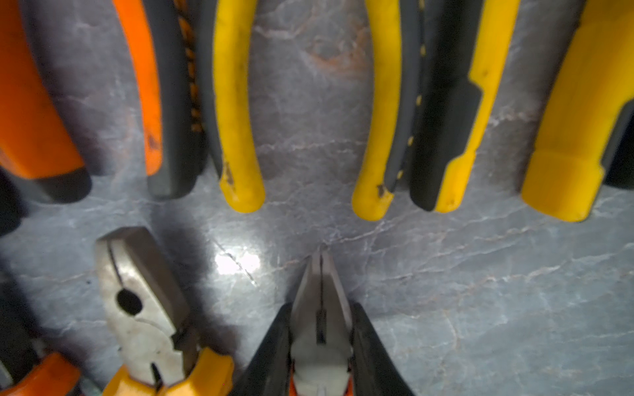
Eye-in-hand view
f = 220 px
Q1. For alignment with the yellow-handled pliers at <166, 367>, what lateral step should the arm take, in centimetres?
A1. Looks like 5.8 cm to the left.

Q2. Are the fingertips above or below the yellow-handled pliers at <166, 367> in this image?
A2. The fingertips appear above the yellow-handled pliers at <166, 367> in the image.

